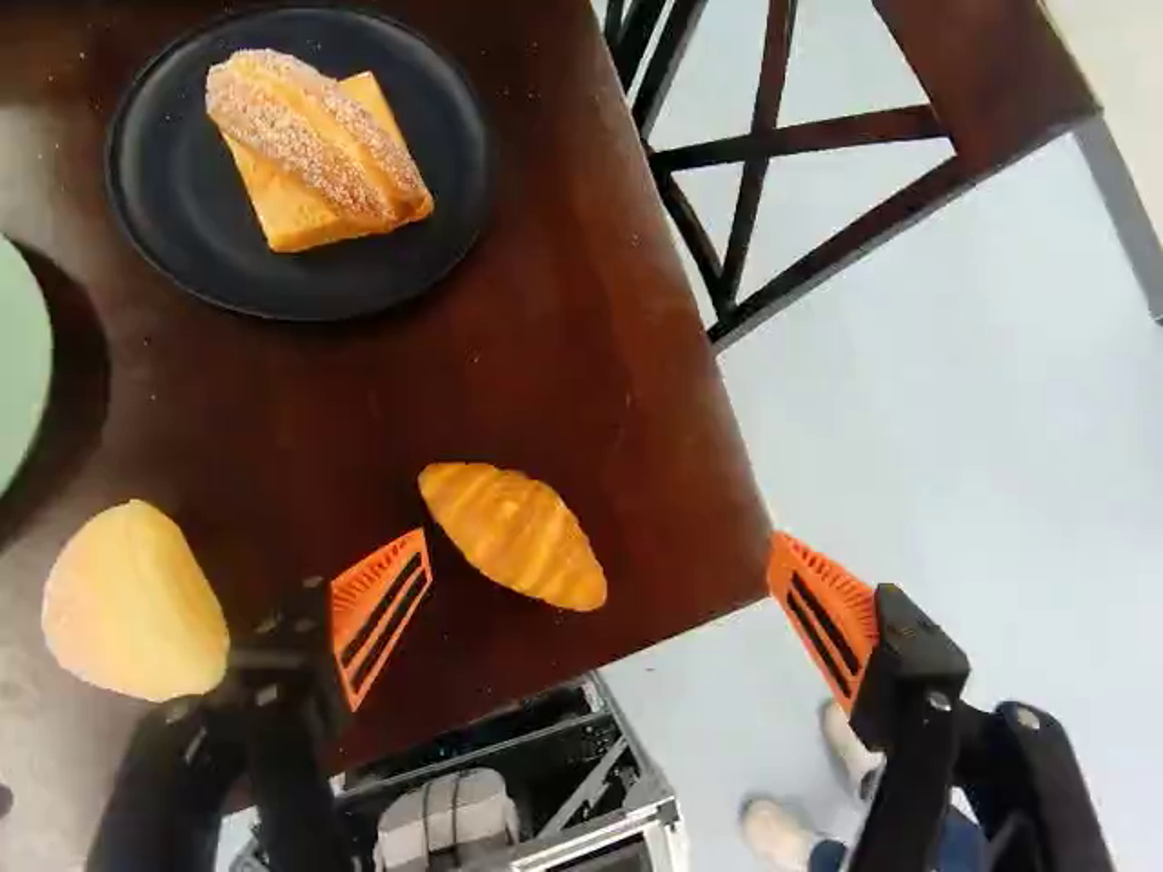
Prompt: How far does the yellow slice lie from the point of view of this shot (inches)?
Response: 11 inches

Prompt: Jaw opening for the croissant (inches)?
Response: 3 inches

Prompt: Which of the two, the sugared roll or the black plate, is further from the camera?
Response: the black plate

Prompt: How long is the croissant (inches)?
Response: 5 inches

